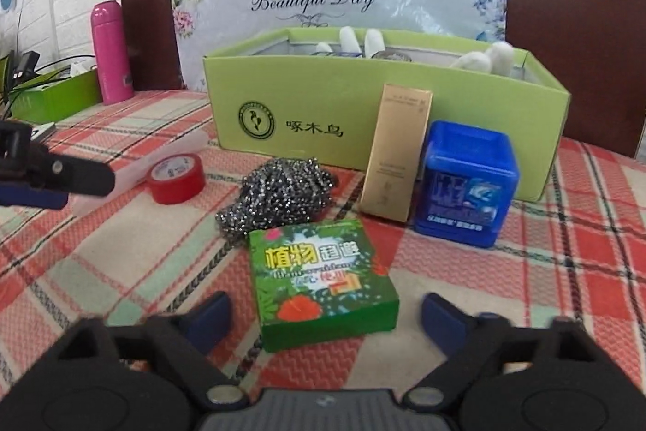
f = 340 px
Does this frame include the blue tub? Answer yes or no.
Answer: yes
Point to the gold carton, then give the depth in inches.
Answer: (x=396, y=152), 7.8 inches
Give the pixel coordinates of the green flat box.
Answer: (x=322, y=281)
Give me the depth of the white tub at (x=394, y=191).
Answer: no white tub in this image
